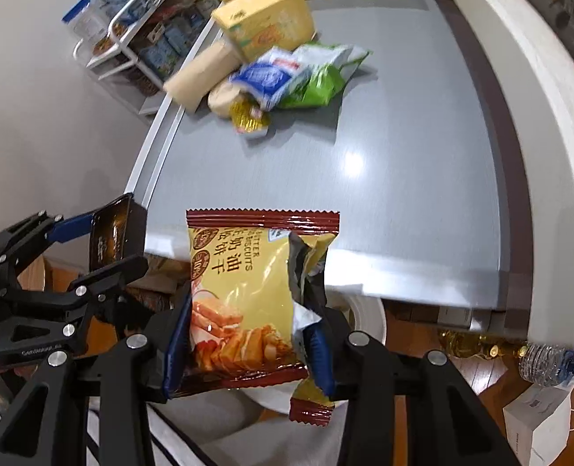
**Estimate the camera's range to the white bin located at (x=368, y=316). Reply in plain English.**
The white bin located at (x=368, y=316) sits 0.438 metres from the camera.

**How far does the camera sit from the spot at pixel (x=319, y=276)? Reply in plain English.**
The range from the camera to the spot at pixel (x=319, y=276) is 0.113 metres.

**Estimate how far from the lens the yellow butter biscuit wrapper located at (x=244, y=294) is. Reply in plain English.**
From where the picture was taken, the yellow butter biscuit wrapper located at (x=244, y=294) is about 0.089 metres away.

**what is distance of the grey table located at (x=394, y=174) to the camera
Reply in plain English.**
Seen from the camera, the grey table located at (x=394, y=174) lies at a depth of 0.210 metres.

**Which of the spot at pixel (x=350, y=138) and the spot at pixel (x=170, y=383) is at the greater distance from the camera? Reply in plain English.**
Of the spot at pixel (x=350, y=138) and the spot at pixel (x=170, y=383), the more distant from the viewpoint is the spot at pixel (x=350, y=138).

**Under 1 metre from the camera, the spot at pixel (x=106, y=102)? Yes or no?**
yes

